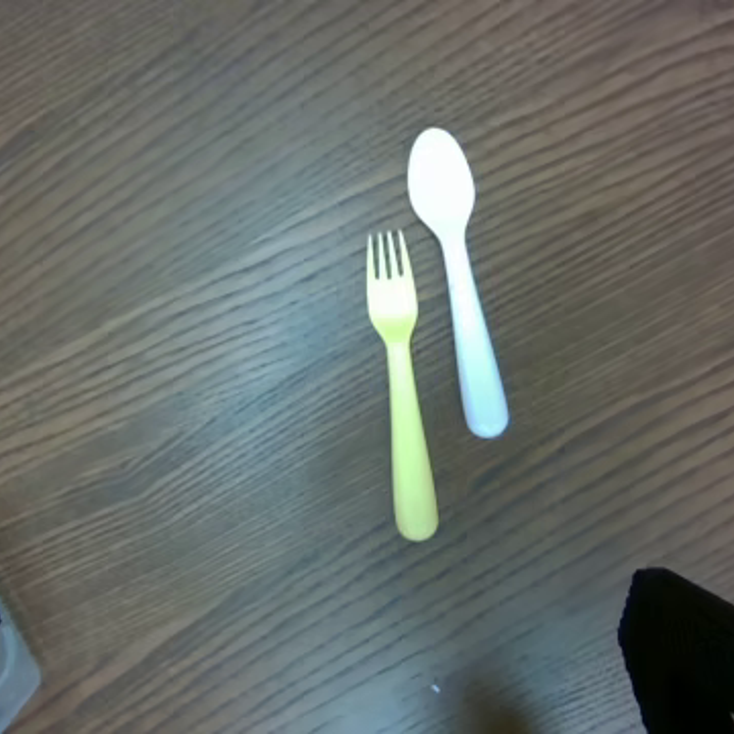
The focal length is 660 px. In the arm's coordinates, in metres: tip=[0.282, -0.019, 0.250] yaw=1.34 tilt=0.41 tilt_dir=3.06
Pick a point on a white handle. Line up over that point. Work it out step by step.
White handle: at (478, 365)
Where the gripper would land: (331, 420)
Offset right in the image: about 0.076 m
Offset up in the image: about 0.029 m
Image right, in the arm's axes = (cos(yaw), sin(yaw)) = (cos(1.34), sin(1.34)) = (0.229, 0.973)
Image up, in the arm's axes = (-sin(yaw), cos(yaw)) = (-0.973, 0.229)
Move = offset right * image right + offset up * image up = 0.076 * (0.229, 0.973) + 0.029 * (-0.973, 0.229) = (-0.011, 0.081) m
Target = tip + move = (0.282, -0.019) + (-0.011, 0.081) = (0.271, 0.062) m
Distance to move = sqrt((-0.011)^2 + 0.081^2) = 0.082 m
Lined up already (within 0.02 m)? 0.082 >= 0.02, so no
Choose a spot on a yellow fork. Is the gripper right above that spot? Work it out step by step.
Yellow fork: at (392, 292)
Where the gripper would land: (331, 420)
Offset right in the image: about 0.032 m
Offset up in the image: about 0.067 m
Image right, in the arm's axes = (cos(yaw), sin(yaw)) = (cos(1.34), sin(1.34)) = (0.229, 0.973)
Image up, in the arm's axes = (-sin(yaw), cos(yaw)) = (-0.973, 0.229)
Move = offset right * image right + offset up * image up = 0.032 * (0.229, 0.973) + 0.067 * (-0.973, 0.229) = (-0.058, 0.046) m
Target = tip + move = (0.282, -0.019) + (-0.058, 0.046) = (0.224, 0.027) m
Distance to move = sqrt((-0.058)^2 + 0.046^2) = 0.074 m
Lined up (within 0.02 m)? 0.074 >= 0.02, so no
